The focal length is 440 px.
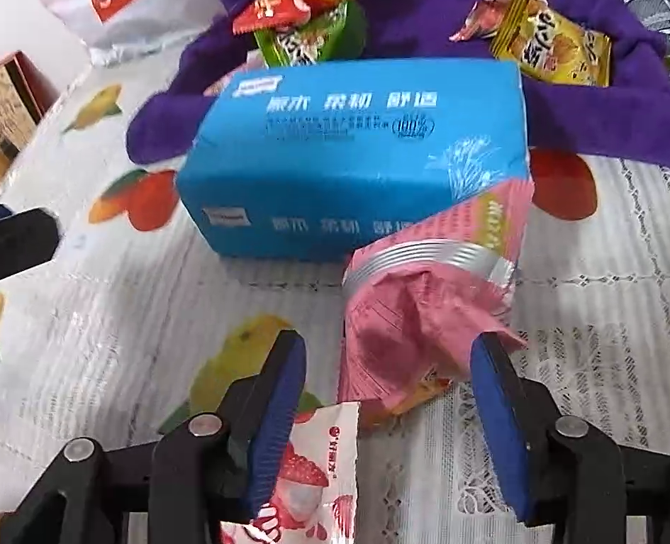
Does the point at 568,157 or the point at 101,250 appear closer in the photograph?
the point at 568,157

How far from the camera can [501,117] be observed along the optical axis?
0.513 ft

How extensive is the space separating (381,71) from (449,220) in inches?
3.77

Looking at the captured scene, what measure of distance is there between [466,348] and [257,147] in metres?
0.117

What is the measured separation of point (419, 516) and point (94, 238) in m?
0.253

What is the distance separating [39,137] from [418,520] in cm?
48.6

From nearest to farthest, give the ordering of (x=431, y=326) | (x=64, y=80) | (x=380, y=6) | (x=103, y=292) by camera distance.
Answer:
(x=431, y=326)
(x=103, y=292)
(x=380, y=6)
(x=64, y=80)

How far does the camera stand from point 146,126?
273 millimetres

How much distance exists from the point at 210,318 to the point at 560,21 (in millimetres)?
253

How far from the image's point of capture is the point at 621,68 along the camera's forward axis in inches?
8.67

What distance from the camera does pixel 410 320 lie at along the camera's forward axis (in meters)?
0.139

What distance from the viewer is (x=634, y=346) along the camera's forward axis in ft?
0.498

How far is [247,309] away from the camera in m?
0.209

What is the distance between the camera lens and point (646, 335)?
0.152 m

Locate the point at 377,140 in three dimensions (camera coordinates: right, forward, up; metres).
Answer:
(0.016, 0.164, 0.051)

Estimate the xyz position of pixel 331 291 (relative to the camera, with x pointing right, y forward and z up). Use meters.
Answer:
(-0.002, 0.202, -0.009)

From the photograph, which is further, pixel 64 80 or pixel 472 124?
pixel 64 80

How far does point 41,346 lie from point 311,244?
190 millimetres

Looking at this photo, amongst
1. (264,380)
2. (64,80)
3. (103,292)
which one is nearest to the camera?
(264,380)

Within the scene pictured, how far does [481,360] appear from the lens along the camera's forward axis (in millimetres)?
104

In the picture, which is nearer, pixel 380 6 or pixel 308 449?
pixel 308 449

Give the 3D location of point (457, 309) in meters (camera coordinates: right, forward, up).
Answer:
(0.037, 0.128, -0.012)

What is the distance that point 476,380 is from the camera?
0.350 feet
